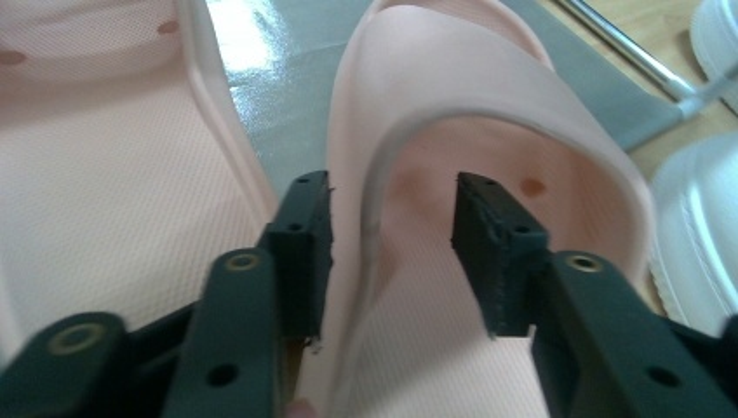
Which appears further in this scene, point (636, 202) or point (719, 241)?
point (719, 241)

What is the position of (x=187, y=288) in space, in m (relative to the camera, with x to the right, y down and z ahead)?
(-0.054, 0.023, 0.112)

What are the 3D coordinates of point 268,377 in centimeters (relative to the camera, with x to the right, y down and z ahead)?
(-1.3, 2.2, 4.9)

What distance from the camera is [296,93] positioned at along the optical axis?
202 millimetres

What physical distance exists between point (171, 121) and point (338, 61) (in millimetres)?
107

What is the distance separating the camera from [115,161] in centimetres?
13.2

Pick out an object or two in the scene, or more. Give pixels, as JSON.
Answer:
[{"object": "pink slipper", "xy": [462, 70]}]

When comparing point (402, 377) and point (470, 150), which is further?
point (470, 150)

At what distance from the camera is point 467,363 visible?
0.14m

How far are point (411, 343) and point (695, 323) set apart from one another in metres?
0.12

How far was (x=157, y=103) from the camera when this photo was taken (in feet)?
0.49

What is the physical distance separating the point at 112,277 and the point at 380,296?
0.09 metres

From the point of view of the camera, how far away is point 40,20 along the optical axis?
5.52 inches

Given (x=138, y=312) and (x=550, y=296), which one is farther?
(x=138, y=312)

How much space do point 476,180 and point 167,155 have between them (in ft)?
0.35

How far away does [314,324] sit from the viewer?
0.08 meters

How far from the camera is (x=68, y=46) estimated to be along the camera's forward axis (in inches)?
5.70

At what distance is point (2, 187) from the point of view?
120 mm
